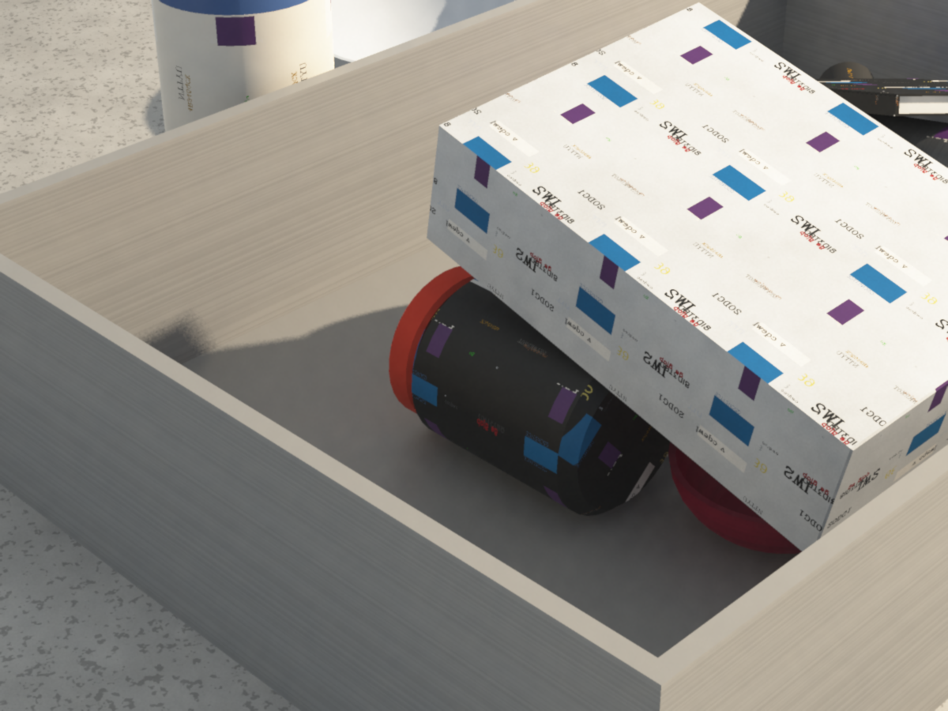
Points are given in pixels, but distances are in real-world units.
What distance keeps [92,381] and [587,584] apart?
213 mm

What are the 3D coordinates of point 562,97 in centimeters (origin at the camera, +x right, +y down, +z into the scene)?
(3.7, -10.7, 75.3)

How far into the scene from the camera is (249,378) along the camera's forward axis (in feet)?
2.85

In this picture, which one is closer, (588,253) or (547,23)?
(588,253)

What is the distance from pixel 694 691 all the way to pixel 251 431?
0.18 m

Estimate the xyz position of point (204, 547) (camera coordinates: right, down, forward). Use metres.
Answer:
(-0.102, 0.072, 0.683)

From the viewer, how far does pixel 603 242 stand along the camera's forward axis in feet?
2.27

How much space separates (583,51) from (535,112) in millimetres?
277

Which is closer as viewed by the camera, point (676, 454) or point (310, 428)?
point (676, 454)

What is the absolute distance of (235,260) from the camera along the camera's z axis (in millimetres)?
878

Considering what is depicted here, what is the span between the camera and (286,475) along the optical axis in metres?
0.62

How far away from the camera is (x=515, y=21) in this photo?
3.147 ft

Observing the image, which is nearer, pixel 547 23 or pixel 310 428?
pixel 310 428

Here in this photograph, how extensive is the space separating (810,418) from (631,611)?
128 millimetres

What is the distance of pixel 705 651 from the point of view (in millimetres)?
525

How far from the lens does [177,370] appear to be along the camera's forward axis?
2.149 feet

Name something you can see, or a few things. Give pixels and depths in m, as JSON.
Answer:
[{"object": "box", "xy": [719, 259], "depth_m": 0.691}]

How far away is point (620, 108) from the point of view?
751mm
